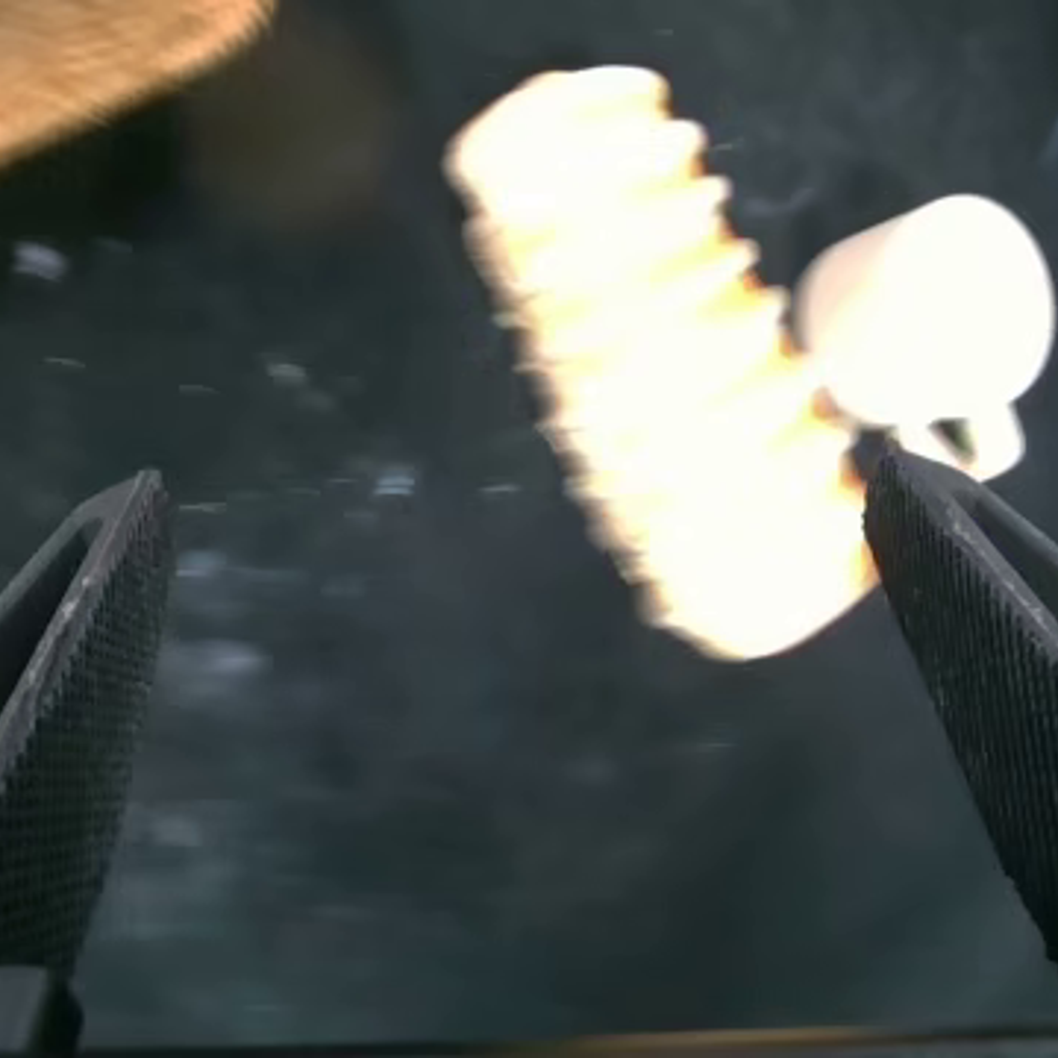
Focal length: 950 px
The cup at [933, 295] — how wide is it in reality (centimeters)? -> 6.6 cm
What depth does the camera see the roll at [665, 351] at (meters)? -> 0.217 m
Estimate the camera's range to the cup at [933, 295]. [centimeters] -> 24.2 cm
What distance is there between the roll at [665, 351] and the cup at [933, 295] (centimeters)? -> 8.1 cm
